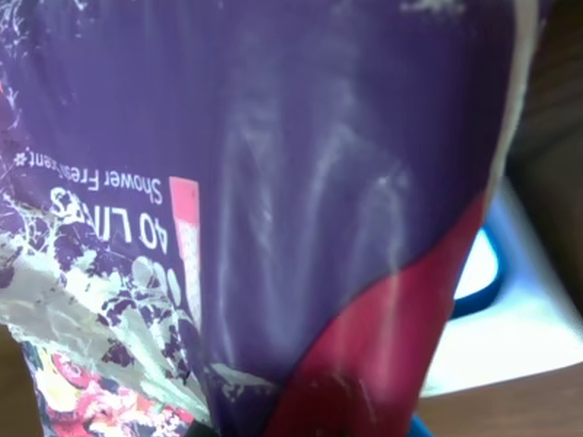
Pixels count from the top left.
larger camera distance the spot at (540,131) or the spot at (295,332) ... The spot at (540,131)
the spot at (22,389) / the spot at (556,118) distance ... 56.4 cm
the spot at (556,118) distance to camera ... 22.1 cm
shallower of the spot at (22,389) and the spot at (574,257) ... The spot at (574,257)
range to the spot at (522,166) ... 22.6 cm
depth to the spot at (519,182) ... 22.6 cm
